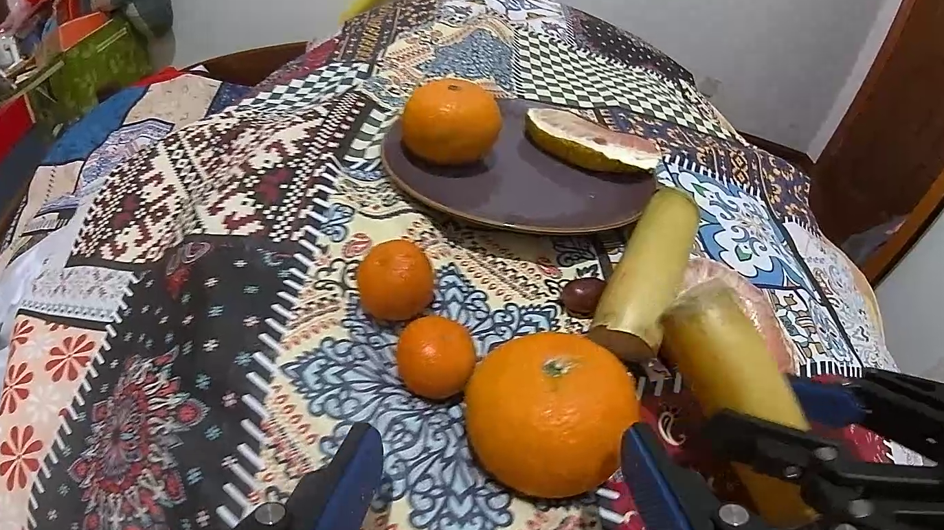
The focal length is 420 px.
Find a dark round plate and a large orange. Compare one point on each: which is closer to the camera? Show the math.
Dark round plate: pixel (523, 189), depth: about 27.2 cm
Large orange: pixel (550, 404), depth: about 13.4 cm
Compare the depths: 13.4 < 27.2
Closer: large orange
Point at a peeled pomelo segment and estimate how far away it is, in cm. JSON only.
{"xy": [562, 134], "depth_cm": 29.3}
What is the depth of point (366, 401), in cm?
16.1
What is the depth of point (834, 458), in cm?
9.6
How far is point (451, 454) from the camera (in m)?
0.156
